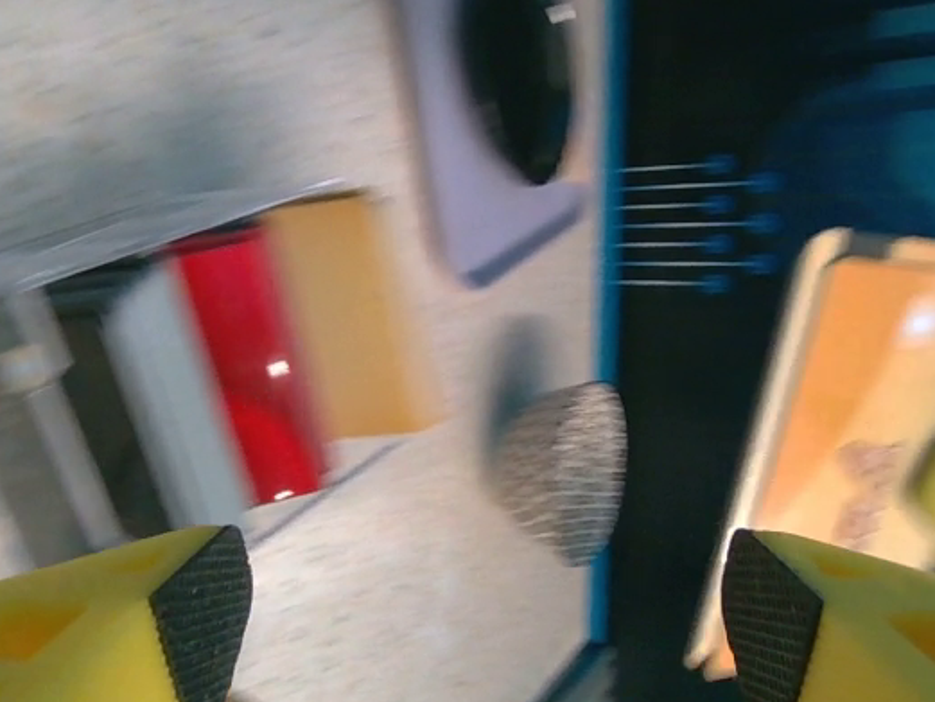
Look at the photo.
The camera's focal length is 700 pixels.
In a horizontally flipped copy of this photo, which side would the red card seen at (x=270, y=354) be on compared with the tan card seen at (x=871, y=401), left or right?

Right

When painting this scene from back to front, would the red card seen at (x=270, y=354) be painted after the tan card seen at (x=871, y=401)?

No

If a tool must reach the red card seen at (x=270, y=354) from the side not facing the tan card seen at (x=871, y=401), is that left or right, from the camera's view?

Left

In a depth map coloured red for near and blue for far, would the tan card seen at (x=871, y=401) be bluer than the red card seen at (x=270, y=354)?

No

